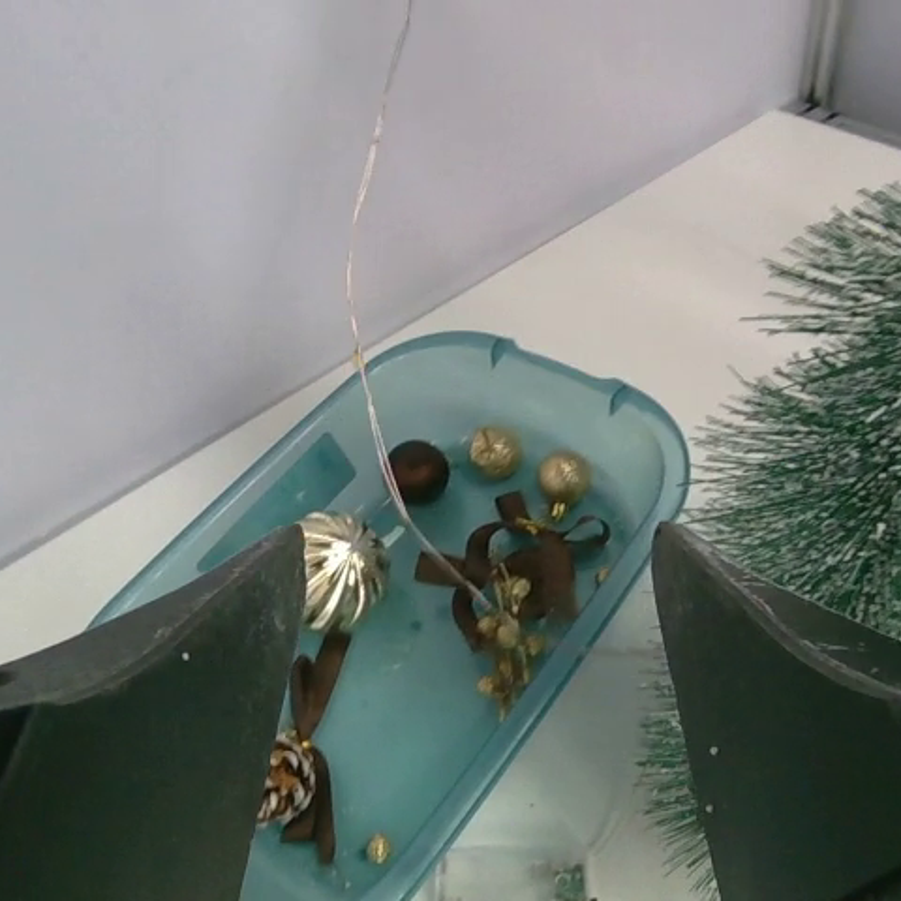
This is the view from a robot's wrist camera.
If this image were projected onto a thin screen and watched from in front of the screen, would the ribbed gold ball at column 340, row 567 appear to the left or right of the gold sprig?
Left.

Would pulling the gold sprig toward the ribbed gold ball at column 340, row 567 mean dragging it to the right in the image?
No.

